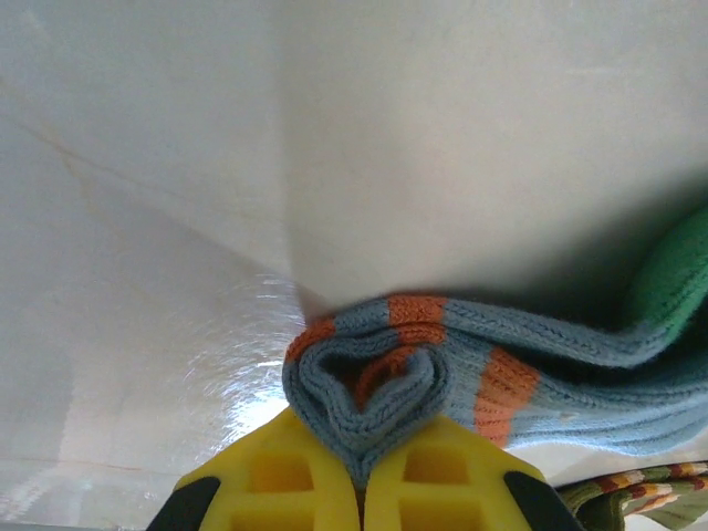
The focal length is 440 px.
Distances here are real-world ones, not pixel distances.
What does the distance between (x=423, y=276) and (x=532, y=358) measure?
3.1cm

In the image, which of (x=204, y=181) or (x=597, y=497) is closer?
(x=204, y=181)

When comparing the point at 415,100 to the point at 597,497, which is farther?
the point at 597,497

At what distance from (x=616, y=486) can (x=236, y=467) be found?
248 mm

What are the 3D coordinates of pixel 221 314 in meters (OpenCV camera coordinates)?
(-0.024, 0.009, 0.077)

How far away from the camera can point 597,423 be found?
100 mm

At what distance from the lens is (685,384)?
0.289ft

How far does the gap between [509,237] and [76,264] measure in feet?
0.23

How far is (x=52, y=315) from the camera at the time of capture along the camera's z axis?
0.07 meters

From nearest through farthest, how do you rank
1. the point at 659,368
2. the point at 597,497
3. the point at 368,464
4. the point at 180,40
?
the point at 180,40 → the point at 368,464 → the point at 659,368 → the point at 597,497

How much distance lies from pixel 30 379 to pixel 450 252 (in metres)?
0.08

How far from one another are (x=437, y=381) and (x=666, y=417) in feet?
0.22

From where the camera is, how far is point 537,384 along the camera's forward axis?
0.283ft

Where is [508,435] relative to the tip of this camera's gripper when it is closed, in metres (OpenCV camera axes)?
(0.036, 0.006, 0.011)

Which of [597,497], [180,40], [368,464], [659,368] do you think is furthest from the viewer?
[597,497]

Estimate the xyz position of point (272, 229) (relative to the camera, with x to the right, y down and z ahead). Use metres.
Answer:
(-0.012, -0.005, 0.065)

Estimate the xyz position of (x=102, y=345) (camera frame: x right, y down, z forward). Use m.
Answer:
(-0.046, 0.015, 0.078)

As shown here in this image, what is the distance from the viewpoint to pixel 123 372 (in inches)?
3.37

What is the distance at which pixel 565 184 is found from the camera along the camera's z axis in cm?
6.8

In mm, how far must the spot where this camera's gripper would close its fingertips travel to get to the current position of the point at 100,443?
66

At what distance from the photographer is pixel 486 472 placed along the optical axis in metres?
0.06

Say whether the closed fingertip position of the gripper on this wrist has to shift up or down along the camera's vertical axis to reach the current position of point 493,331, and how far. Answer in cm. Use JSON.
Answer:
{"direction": "up", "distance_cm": 2.3}

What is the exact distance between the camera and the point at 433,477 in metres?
0.07

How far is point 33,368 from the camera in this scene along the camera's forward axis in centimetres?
8.0

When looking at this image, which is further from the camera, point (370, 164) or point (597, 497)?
point (597, 497)

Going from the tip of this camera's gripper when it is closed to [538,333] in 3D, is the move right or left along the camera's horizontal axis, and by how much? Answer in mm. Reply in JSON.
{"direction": "right", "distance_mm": 33}

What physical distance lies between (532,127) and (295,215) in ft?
0.12
